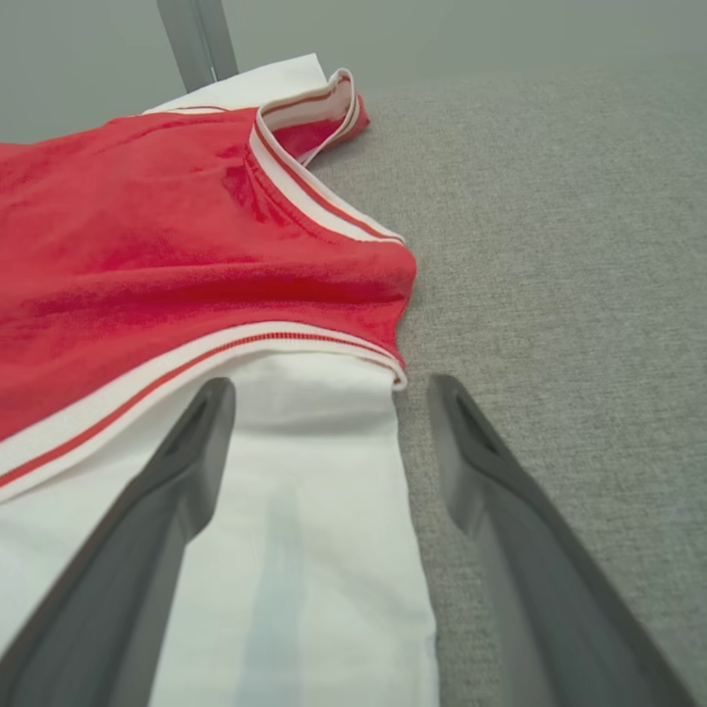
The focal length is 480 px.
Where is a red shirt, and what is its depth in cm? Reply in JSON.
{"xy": [28, 315], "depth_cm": 17.0}
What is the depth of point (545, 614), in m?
0.061
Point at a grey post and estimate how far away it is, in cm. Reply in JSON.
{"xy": [194, 34], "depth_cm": 55.4}
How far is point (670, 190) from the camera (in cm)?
20.1
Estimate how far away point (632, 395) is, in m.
0.143
